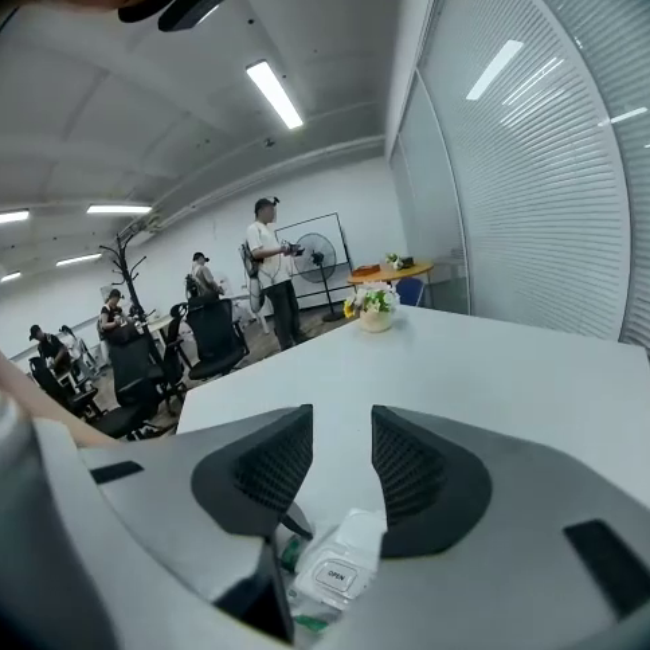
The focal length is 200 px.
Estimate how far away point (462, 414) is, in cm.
31.7
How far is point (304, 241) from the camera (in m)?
3.588
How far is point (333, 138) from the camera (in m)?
3.129
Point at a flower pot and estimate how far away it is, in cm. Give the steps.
Position in the image: (374, 322)
Edges: (357, 322), (391, 322)
Apparent span = 391 - 357 = 34 px
True span ~ 12.6 cm
Depth = focal length * true span / apparent span = 200 * 12.6 / 34 = 74.1 cm
